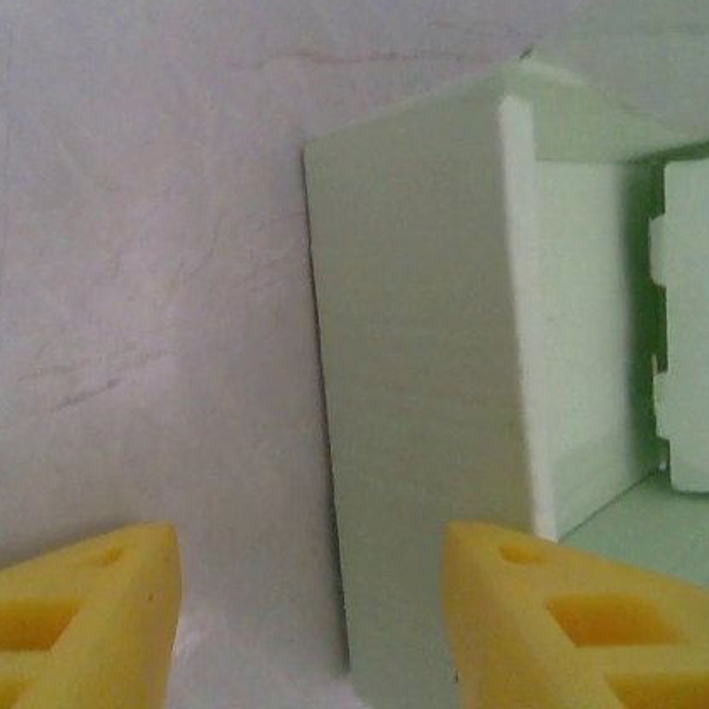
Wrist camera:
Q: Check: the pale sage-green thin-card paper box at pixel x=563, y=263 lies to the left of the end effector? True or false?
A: false
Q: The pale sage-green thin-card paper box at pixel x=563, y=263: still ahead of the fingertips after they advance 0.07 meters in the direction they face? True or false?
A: true
